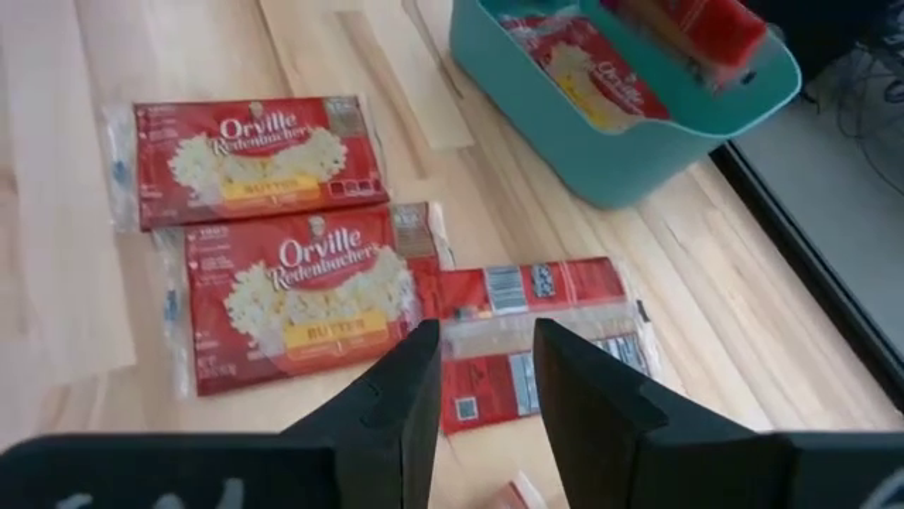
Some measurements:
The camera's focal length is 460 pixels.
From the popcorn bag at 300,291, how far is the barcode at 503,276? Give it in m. Approximately 0.137 m.
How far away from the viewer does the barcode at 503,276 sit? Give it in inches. Approximately 12.7 in.
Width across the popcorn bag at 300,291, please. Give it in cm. Approximately 10.2 cm.
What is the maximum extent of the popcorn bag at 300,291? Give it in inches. Approximately 6.5 in.
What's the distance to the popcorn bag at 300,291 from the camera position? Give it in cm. Approximately 28.7 cm.
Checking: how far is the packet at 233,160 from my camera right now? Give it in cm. Approximately 31.8 cm.
